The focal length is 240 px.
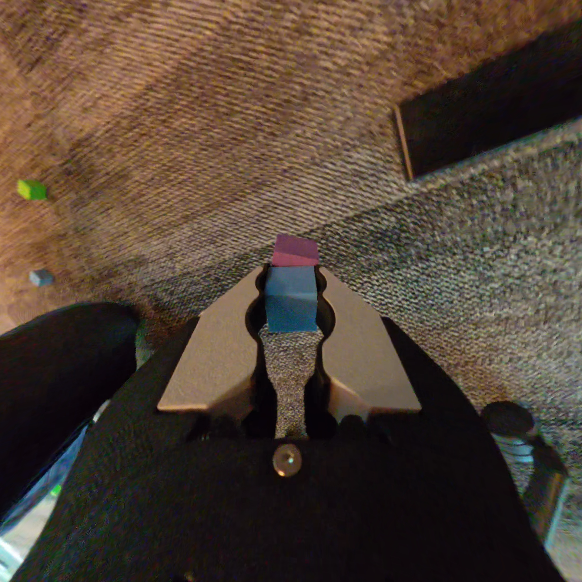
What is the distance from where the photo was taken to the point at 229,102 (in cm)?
31.3

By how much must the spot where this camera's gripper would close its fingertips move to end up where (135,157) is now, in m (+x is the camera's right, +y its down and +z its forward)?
(-0.241, -0.192, 0.225)

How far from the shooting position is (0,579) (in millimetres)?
2233

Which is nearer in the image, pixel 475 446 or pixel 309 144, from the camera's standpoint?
pixel 475 446

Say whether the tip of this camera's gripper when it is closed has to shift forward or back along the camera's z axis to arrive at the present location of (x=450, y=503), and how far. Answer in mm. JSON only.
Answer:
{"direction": "back", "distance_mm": 109}

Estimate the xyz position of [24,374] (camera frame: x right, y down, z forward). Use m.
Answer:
(-0.360, 0.113, 0.329)

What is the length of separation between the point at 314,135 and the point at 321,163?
0.03m

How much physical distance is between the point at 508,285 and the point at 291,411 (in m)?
0.41

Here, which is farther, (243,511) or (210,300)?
(210,300)

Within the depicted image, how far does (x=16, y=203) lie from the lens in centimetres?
48.7

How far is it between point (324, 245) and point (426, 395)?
29.6cm

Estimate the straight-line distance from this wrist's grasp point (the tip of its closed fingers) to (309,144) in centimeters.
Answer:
22.8

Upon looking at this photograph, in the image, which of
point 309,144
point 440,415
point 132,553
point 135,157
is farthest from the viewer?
point 135,157

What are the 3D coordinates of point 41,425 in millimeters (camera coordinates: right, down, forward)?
(-332, 179, 325)

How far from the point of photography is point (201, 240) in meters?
0.40

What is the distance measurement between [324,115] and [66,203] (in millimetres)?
485

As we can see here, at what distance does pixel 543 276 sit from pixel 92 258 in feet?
2.36

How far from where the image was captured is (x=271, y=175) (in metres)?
0.33

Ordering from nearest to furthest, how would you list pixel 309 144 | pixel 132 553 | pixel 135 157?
pixel 132 553 < pixel 309 144 < pixel 135 157

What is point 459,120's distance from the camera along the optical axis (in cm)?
23.8

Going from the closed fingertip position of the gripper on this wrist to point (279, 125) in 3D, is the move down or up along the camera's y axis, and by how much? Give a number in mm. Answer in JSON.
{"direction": "up", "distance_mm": 192}

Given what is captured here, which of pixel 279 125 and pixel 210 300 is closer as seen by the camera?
pixel 279 125

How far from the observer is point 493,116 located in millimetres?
229

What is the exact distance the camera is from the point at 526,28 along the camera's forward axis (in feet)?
0.72

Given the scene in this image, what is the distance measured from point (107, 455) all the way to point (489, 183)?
371 mm

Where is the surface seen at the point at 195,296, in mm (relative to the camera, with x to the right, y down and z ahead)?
(-177, 11, 449)

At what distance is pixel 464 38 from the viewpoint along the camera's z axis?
0.765 ft
